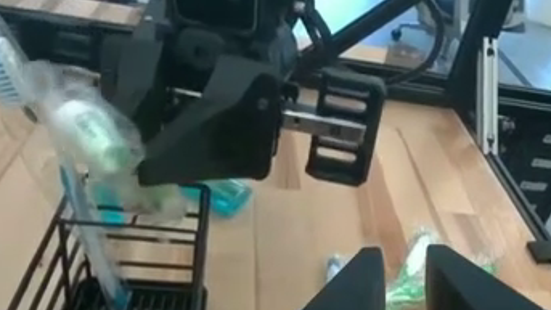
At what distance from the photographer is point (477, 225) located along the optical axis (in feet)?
1.567

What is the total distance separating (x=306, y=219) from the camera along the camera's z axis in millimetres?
455

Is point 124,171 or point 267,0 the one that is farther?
point 267,0

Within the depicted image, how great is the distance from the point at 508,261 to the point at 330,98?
0.282 m

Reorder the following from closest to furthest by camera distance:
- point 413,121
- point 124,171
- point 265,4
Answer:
point 124,171, point 265,4, point 413,121

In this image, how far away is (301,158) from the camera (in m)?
0.536

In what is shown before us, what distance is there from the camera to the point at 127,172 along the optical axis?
0.214 metres

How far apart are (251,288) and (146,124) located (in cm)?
18.2

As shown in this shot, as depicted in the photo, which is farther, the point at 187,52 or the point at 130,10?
the point at 130,10

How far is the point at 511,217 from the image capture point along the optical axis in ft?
1.632

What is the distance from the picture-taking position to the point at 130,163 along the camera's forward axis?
0.213 metres

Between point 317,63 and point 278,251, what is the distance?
31.1cm

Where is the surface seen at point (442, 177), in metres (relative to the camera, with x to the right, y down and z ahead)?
(0.180, 0.024, 0.542)

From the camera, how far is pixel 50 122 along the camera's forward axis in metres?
0.229

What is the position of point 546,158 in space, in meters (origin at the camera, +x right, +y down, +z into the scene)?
(0.402, 0.004, 0.720)

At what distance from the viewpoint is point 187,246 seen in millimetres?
409

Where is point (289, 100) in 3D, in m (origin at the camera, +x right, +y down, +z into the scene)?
(0.008, -0.027, 0.265)

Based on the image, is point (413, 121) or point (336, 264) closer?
point (336, 264)

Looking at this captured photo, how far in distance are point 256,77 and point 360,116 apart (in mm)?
58

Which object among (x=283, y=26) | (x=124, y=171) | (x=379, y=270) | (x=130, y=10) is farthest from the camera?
(x=130, y=10)

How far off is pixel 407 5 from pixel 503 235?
294 millimetres

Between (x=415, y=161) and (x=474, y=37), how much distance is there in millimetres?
198

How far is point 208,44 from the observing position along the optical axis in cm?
26.3
